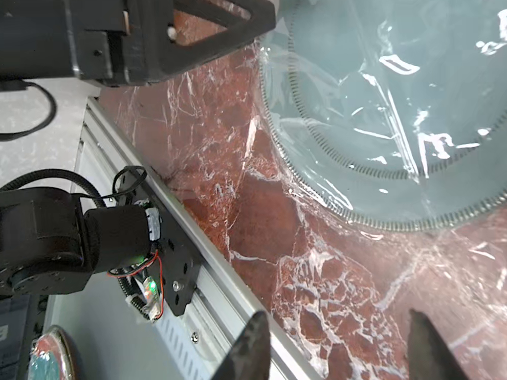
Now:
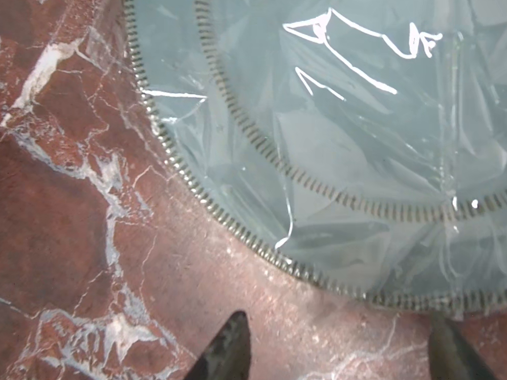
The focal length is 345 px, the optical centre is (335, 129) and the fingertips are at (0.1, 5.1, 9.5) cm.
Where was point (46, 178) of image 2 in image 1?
[265, 186]
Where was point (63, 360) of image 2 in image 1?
[294, 284]
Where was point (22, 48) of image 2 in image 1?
[242, 127]
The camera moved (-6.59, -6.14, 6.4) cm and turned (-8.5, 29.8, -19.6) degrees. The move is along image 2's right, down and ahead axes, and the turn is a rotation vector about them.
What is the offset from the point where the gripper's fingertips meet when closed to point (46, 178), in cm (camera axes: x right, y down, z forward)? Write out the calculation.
Match in image 1: (265, 186)
Lens distortion: small
Without the rotation = (265, 186) rotated by (8.5, -29.8, 19.6) degrees = (26, 71)
Disparity in y = 71 - 178 = -107 px
Pixels from centre = 71 - 129 = -58 px
Depth = (focal length * move down - pixels from centre * move ahead) / disparity = (345 * (-6.14) - (-58) * 6.4) / (-107) = (-2118.3 - (-371.2)) / (-107) = -1747.1 / (-107) = 16.3 cm
Right of the camera = (x - centre x) * depth / focal length = (46 - 335) * 16.3 / 345 = -13.7 cm
Down from the camera = (y - centre y) * depth / focal length = (178 - 129) * 16.3 / 345 = 2.3 cm
Offset = (right, down, depth) - fingertips = (-13.7, 2.3, 16.3) - (0.1, 5.1, 9.5) = (-13.8, -2.8, 6.8) cm
Between the fingers? no
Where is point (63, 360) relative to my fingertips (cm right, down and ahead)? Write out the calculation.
Match in image 1: (294, 284)
Lens distortion: small
Without the rotation = (294, 284) rotated by (8.5, -29.8, 19.6) degrees = (34, 197)
Disparity in y = 197 - 360 = -163 px
Pixels from centre = 197 - 129 = 68 px
Depth = (focal length * move down - pixels from centre * move ahead) / disparity = (345 * (-6.14) - 68 * 6.4) / (-163) = (-2118.3 - 435.2) / (-163) = -2553.5 / (-163) = 15.7 cm
Right of the camera ≈ -12.4 cm
Down from the camera ≈ 9.9 cm
Offset = (right, down, depth) - fingertips = (-12.4, 9.9, 15.7) - (0.1, 5.1, 9.5) = (-12.5, 4.8, 6.2) cm
Between the fingers? no
